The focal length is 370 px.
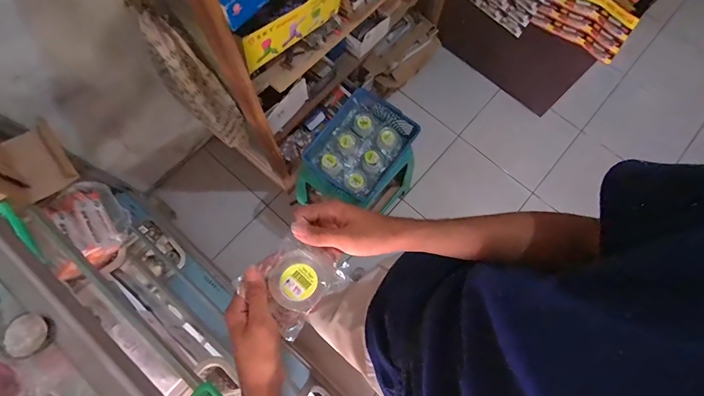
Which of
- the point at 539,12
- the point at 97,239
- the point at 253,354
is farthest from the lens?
the point at 539,12

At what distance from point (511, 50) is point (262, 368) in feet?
5.986

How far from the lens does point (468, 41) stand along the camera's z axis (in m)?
1.858

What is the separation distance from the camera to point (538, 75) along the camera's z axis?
5.849 ft

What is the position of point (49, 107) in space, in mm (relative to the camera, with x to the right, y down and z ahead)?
(-883, -265, 1092)

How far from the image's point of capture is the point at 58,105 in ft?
3.651

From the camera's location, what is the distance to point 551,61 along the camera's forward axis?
1642 millimetres

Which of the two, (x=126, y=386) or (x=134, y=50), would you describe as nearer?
(x=126, y=386)

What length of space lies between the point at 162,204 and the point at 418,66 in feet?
4.404

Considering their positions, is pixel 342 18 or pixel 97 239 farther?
pixel 342 18

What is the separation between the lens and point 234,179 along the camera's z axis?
177.0cm

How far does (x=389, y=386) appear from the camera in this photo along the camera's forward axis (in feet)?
1.864

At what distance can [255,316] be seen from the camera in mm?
398

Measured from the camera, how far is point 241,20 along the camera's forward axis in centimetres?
73.5

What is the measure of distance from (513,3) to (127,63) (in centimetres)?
140.5

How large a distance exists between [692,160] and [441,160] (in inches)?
54.77

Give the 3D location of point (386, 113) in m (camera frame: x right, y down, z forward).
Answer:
(0.109, -0.267, 1.177)

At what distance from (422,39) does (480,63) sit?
0.353 m

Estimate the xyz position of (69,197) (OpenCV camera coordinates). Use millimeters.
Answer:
(-644, -1, 853)

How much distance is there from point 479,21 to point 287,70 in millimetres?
1071

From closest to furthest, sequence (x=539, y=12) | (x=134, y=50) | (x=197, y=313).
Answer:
(x=134, y=50) < (x=197, y=313) < (x=539, y=12)

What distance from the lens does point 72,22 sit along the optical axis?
3.145ft

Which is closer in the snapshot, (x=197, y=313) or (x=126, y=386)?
(x=126, y=386)
